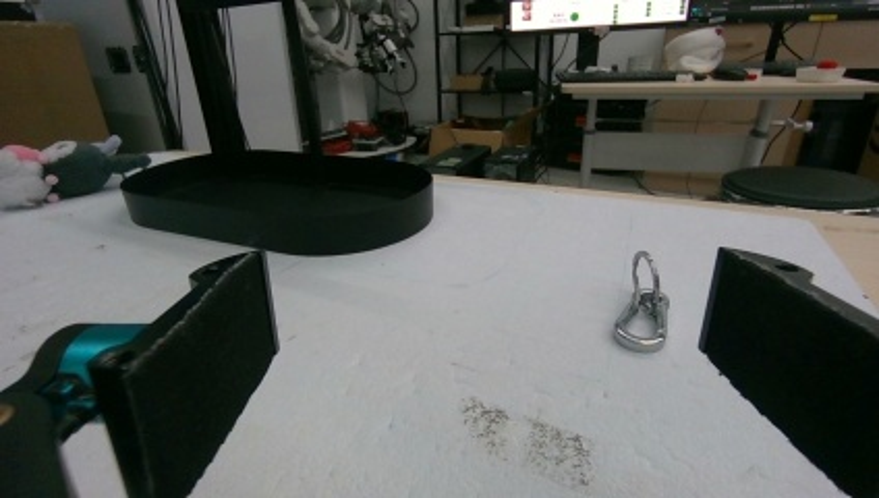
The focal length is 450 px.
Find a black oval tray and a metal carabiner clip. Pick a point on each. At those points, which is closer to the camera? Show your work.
Black oval tray: at (278, 196), depth ≈ 44.4 cm
Metal carabiner clip: at (643, 306), depth ≈ 24.0 cm
Depths: 24.0 < 44.4
Closer: metal carabiner clip
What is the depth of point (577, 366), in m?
0.20
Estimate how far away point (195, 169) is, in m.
0.48
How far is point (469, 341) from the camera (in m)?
0.22
